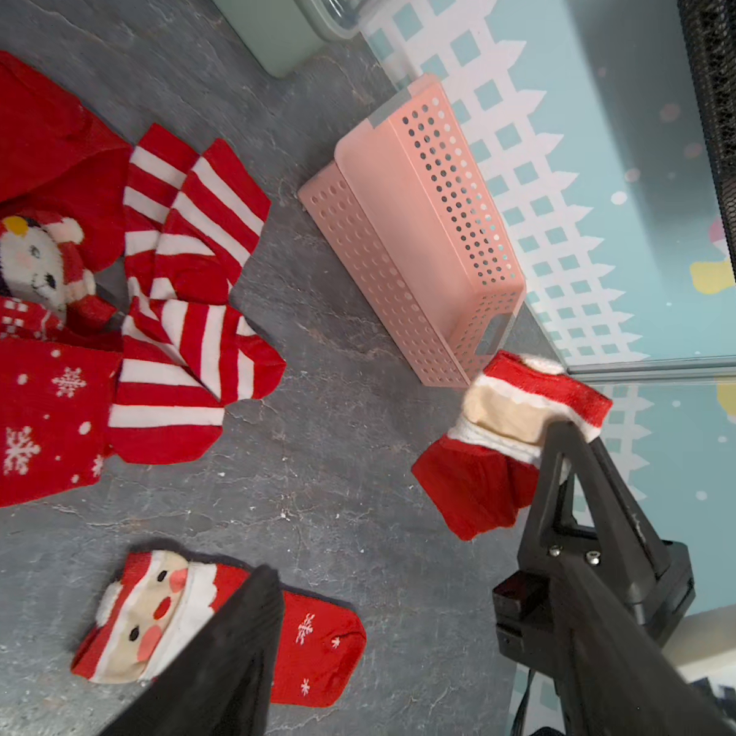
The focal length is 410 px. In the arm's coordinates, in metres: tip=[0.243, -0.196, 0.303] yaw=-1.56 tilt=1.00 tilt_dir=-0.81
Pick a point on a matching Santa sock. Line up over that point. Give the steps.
Matching Santa sock: pixel (323, 643)
Going straight down, the gripper lands at: (97, 477)
Offset right in the image ≈ 0.194 m
Offset up in the image ≈ -0.167 m
Image right, in the arm's axes = (cos(yaw), sin(yaw)) = (cos(-1.56), sin(-1.56)) = (0.011, -1.000)
Image up, in the arm's axes = (-sin(yaw), cos(yaw)) = (1.000, 0.011)
Move = offset right · image right + offset up · image up = 0.194 · (0.011, -1.000) + (-0.167) · (1.000, 0.011) = (-0.165, -0.196) m
Goal = tip + move = (0.243, -0.196) + (-0.165, -0.196) = (0.078, -0.392) m
Distance to move = √((-0.165)² + (-0.196)²) = 0.256 m
Already lined up (within 0.02 m)? 0.256 ≥ 0.02, so no
